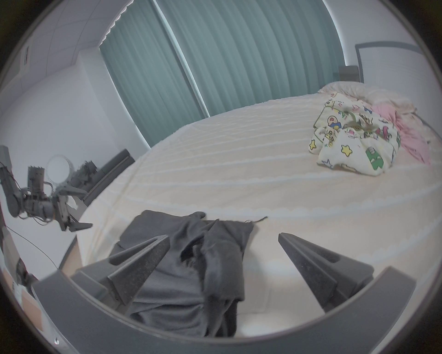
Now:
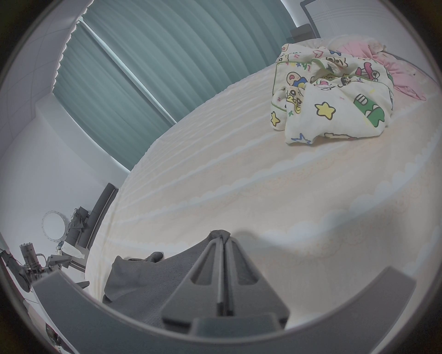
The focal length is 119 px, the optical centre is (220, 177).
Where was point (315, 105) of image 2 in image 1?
[341, 145]
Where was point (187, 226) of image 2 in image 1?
[235, 197]
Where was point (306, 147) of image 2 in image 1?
[328, 169]
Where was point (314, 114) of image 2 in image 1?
[339, 150]
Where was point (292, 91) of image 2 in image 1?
[330, 131]
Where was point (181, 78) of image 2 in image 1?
[228, 77]
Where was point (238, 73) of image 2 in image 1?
[279, 89]
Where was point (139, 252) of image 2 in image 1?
[175, 211]
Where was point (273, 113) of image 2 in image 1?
[313, 140]
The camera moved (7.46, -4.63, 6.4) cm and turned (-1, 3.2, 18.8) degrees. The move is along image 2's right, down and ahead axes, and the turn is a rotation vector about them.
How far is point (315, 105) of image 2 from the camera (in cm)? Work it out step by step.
In image 1: (341, 145)
Lens distortion: too large to triangulate
Depth ~ 9.6 cm
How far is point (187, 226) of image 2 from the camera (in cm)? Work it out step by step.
In image 1: (235, 197)
Lens distortion: small
Corrected for the turn = (235, 197) rotated by (1, -3.2, -18.8) degrees = (234, 190)
Disparity in x = 234 - 187 = 47 px
Pixels from centre = 234 - 220 = 14 px
Depth = (focal length * move right - pixels from centre * move ahead) / disparity = (119 * 7.46 - 14 * 6.4) / 47 = (887.74 - 89.6) / 47 = 798.14 / 47 = 17.0 cm
